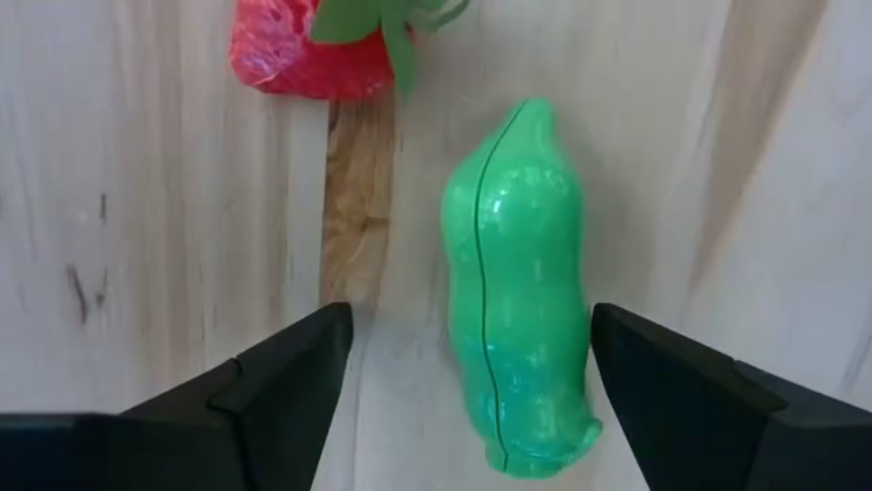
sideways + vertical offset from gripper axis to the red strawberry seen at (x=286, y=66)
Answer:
Left 3.7 cm; up 5.9 cm
